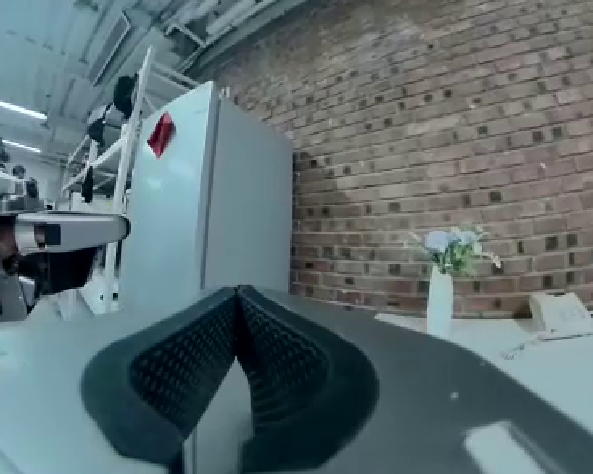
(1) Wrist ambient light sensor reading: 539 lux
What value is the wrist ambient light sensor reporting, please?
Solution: 539 lux
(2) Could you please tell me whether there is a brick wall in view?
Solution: Yes, there is a brick wall in the background.
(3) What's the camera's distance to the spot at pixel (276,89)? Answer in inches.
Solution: The camera is 48 inches from the spot at pixel (276,89).
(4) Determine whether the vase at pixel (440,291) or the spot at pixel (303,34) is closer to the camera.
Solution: The vase at pixel (440,291) is closer.
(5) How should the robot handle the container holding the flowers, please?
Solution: Grip it gently around the body and keep it upright so that it doesn't tip or drop the flowers.
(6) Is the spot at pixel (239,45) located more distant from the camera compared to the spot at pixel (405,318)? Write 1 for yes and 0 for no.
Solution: 1
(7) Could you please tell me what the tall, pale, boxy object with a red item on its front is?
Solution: A refrigerator
